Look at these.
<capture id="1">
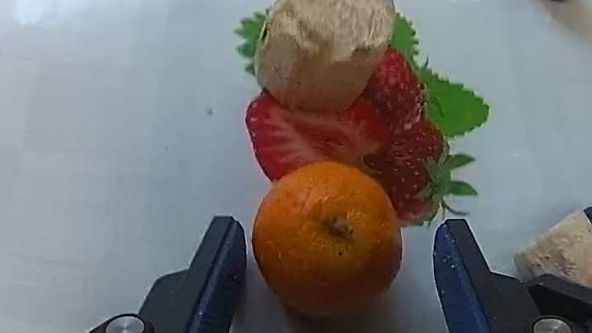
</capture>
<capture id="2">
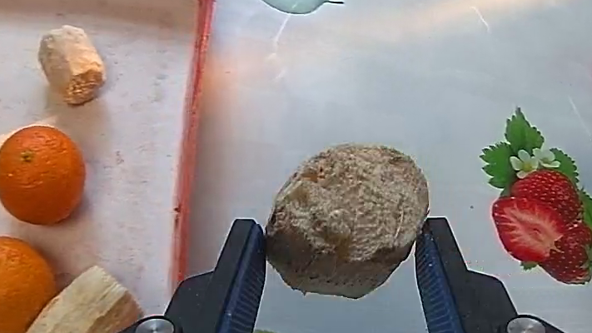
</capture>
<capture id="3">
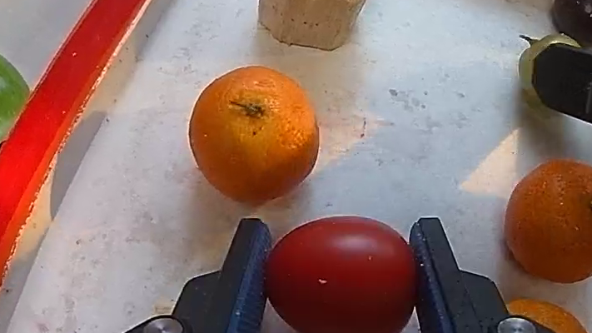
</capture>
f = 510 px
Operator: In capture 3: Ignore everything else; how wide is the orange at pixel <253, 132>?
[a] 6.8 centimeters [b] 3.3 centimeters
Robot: [b]
